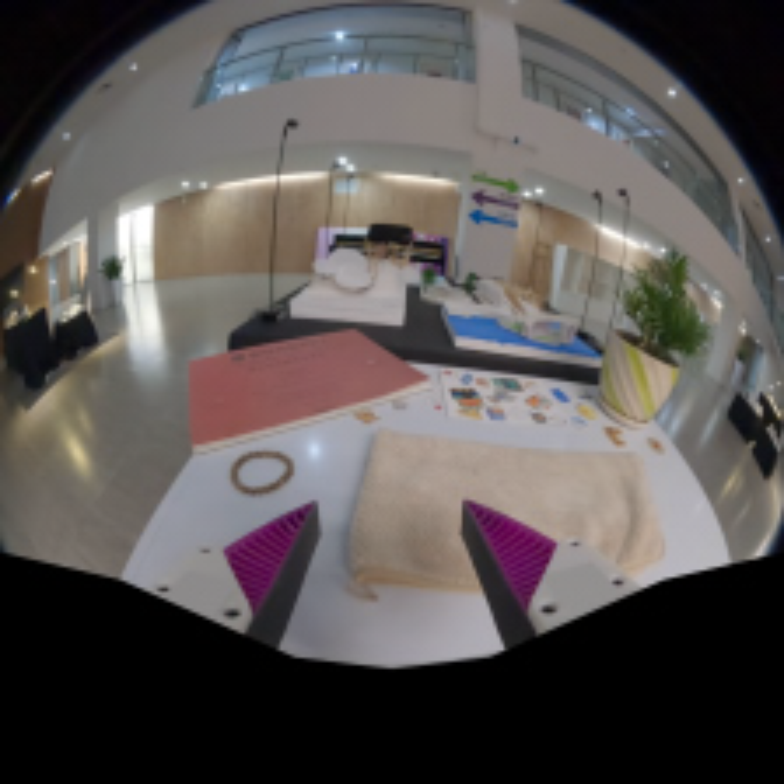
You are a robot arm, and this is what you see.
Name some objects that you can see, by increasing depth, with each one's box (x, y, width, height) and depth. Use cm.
beige cloth: [350, 430, 315, 162]; 25.6 cm
red book: [189, 329, 241, 123]; 44.9 cm
sticker sheet: [441, 368, 165, 62]; 49.8 cm
black stand: [259, 119, 39, 203]; 79.9 cm
blue board: [444, 315, 158, 42]; 80.1 cm
potted green plant: [420, 262, 18, 28]; 120.6 cm

